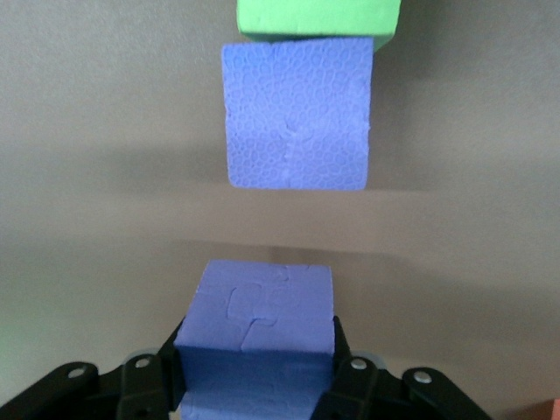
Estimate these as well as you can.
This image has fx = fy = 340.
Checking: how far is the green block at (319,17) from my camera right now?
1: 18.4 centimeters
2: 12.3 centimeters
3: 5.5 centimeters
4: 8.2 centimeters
2
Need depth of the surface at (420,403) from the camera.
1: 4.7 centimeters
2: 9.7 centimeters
2
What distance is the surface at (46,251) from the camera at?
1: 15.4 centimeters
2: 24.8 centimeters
2
